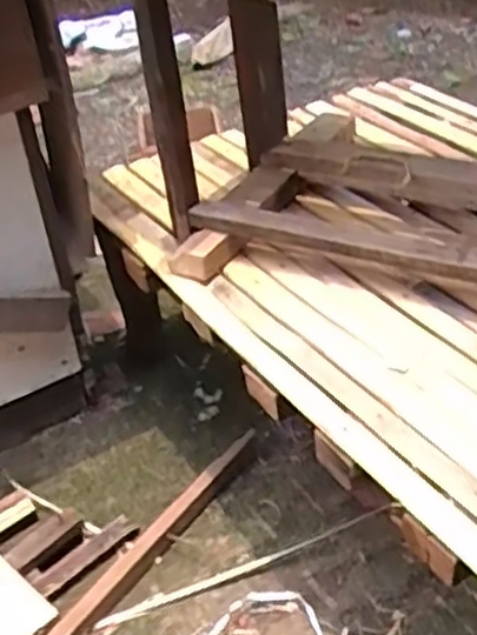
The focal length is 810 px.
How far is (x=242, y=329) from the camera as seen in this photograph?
905mm

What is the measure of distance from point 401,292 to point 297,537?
35.8cm

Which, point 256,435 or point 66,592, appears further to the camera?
point 256,435

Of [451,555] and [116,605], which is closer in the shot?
[451,555]

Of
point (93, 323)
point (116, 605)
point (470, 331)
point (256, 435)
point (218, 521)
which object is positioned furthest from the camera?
point (93, 323)

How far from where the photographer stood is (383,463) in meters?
0.703

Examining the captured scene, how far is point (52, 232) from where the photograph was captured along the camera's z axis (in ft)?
3.602

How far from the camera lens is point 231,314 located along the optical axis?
93.2 centimetres

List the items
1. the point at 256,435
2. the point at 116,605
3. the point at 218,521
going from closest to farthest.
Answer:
the point at 116,605 → the point at 218,521 → the point at 256,435

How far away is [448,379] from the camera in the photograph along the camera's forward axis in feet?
2.547

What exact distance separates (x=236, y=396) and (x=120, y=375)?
0.204m

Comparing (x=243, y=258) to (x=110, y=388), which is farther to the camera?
(x=110, y=388)

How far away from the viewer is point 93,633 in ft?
3.201

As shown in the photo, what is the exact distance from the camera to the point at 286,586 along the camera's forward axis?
3.322 feet

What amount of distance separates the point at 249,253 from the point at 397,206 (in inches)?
8.18

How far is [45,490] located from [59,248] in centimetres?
34.5

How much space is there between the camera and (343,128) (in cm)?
122.7

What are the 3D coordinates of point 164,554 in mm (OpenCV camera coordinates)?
(-94, 305, 1058)

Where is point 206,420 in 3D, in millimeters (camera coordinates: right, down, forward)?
(-48, 158, 1255)

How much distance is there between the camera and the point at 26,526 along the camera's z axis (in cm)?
109.6

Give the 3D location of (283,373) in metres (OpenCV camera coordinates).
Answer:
(0.047, 0.058, 0.841)

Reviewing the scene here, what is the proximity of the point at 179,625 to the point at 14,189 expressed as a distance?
56.9cm

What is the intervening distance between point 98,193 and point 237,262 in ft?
1.024
